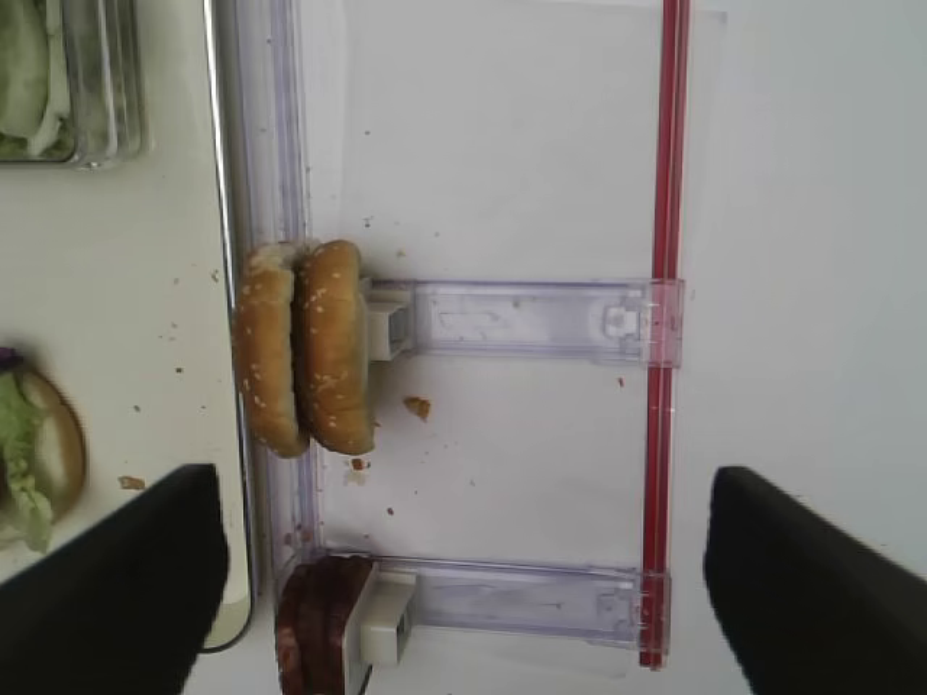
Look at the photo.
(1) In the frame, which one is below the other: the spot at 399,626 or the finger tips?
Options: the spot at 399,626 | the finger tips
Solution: the spot at 399,626
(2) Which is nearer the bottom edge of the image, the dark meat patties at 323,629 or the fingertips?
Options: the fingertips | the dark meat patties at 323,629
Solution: the dark meat patties at 323,629
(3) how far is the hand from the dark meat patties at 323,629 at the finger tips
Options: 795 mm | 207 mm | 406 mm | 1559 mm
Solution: 207 mm
